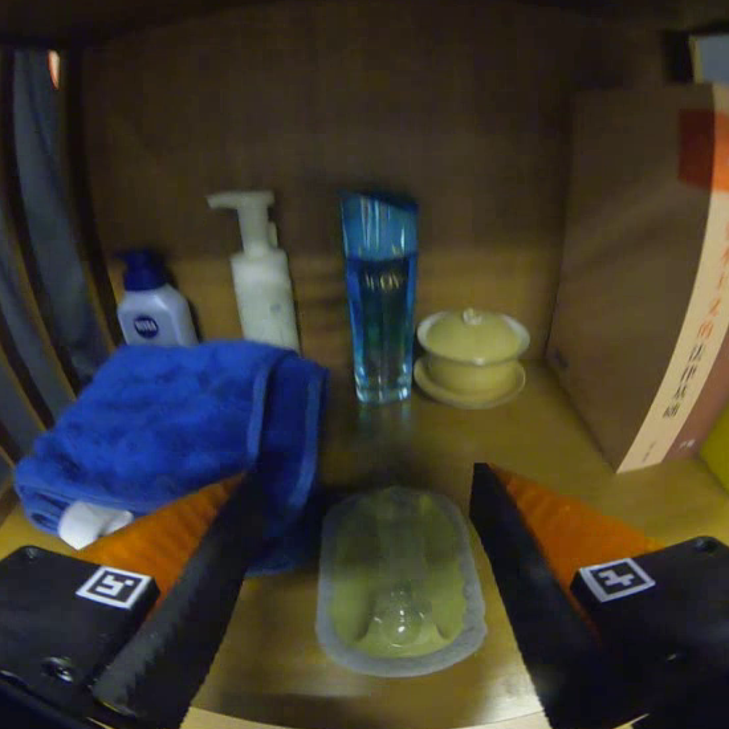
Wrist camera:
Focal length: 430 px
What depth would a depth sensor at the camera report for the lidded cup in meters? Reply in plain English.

I'd say 0.307 m.

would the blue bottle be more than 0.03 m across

Yes

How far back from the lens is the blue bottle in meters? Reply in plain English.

0.310 m, roughly.

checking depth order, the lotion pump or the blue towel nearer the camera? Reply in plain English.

The closer one is the blue towel.

